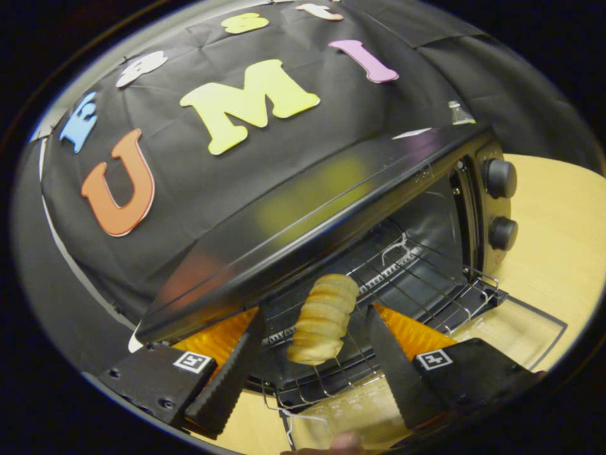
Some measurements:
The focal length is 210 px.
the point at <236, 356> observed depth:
80 millimeters
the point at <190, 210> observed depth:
493 millimeters
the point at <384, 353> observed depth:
90 millimeters
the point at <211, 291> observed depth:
88 millimeters
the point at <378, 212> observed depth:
96 millimeters
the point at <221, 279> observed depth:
93 millimeters
